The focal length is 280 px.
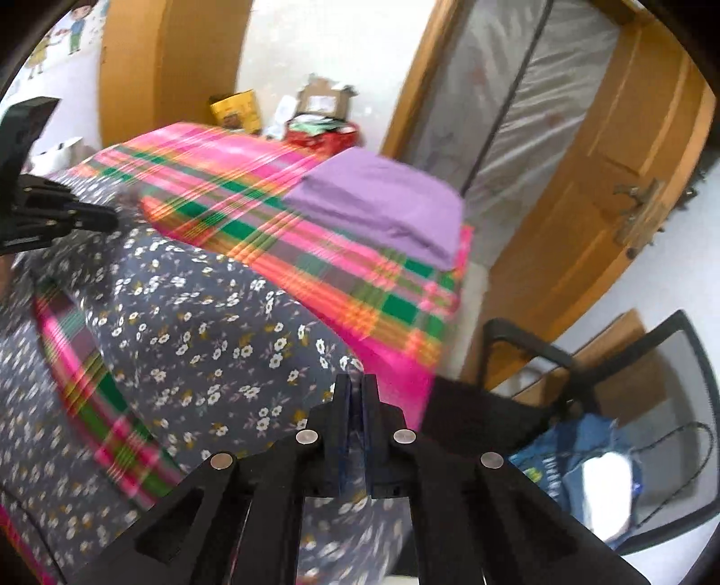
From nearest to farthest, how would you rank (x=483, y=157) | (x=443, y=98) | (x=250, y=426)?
(x=250, y=426) < (x=443, y=98) < (x=483, y=157)

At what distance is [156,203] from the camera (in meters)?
0.277

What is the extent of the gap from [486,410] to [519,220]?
4.155ft

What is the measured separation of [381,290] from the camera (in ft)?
0.905

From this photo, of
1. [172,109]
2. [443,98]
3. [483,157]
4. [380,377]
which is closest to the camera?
[380,377]

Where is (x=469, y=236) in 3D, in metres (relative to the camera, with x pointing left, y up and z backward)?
(-0.174, 0.117, -0.409)

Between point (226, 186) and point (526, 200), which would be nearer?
point (226, 186)

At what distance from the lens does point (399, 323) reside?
0.255 meters

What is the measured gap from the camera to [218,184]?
1.086 ft

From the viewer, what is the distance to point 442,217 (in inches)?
13.57

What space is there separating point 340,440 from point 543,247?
1.088 m

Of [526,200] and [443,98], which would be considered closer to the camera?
[443,98]

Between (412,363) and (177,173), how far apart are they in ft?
1.423

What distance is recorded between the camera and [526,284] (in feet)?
2.931

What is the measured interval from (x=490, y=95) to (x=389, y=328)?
1429 mm

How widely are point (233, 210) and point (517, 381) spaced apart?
1.150 m

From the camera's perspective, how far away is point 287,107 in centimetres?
99.0

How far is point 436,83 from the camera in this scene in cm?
100.8

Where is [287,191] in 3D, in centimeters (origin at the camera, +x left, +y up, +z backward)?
(10.0, 16.6, -35.5)

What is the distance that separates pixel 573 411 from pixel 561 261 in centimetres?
43.9

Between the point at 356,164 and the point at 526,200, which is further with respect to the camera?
the point at 526,200

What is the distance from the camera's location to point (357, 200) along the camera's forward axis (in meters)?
0.322

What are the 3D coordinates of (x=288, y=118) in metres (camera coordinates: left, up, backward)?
(0.322, 0.871, -1.021)
